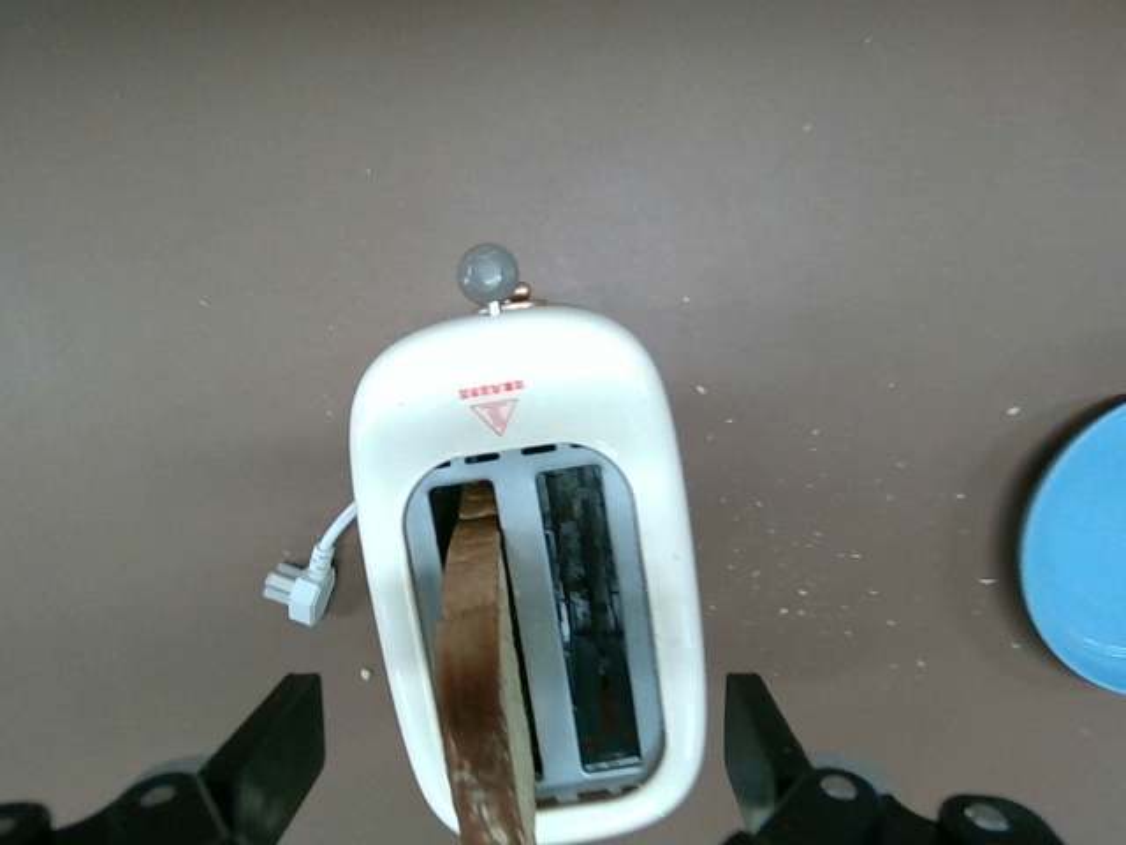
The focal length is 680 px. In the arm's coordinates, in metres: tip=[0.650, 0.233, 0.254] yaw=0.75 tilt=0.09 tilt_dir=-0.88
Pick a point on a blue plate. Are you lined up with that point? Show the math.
Blue plate: pixel (1074, 544)
Spot straight below the gripper: (544, 542)
Gap right in the image ~ 0.327 m
Gap up in the image ~ -0.063 m
Image right, in the arm's axes = (cos(yaw), sin(yaw)) = (cos(0.75), sin(0.75)) = (0.732, 0.682)
Image up, in the arm's axes = (-sin(yaw), cos(yaw)) = (-0.682, 0.732)
Move = gap right * image right + gap up * image up = 0.327 * (0.732, 0.682) + (-0.063) * (-0.682, 0.732) = (0.282, 0.177) m
New position = tip + move = (0.650, 0.233) + (0.282, 0.177) = (0.932, 0.410) m
Distance to move = sqrt(0.282**2 + 0.177**2) = 0.333 m
Lined up (within 0.02 m)? 0.333 >= 0.02, so no
